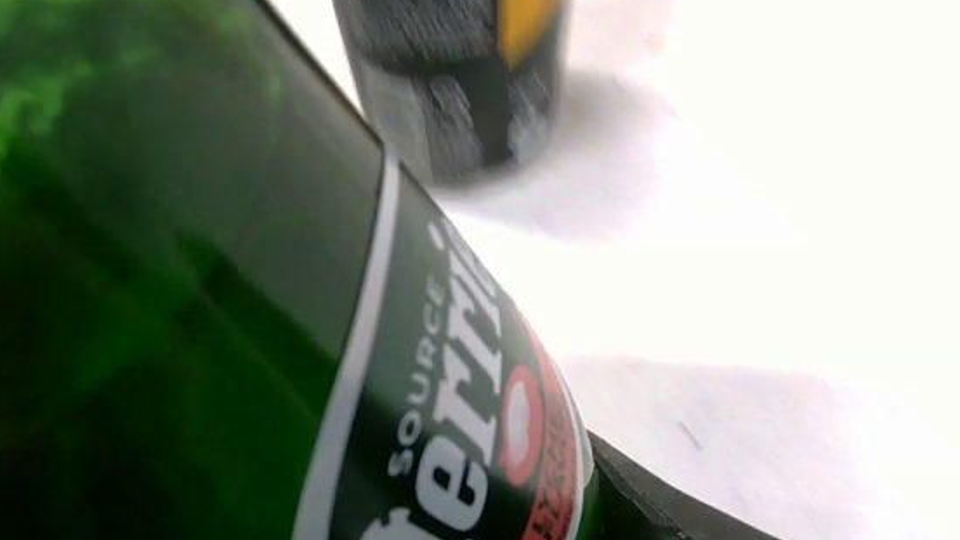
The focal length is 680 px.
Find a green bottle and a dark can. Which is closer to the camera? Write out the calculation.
Green bottle: at (205, 415), depth: about 5.4 cm
Dark can: at (452, 30), depth: about 13.9 cm
Depths: 5.4 < 13.9
Answer: green bottle
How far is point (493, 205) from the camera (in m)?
0.196
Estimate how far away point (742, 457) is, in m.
0.164
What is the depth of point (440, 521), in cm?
6.9
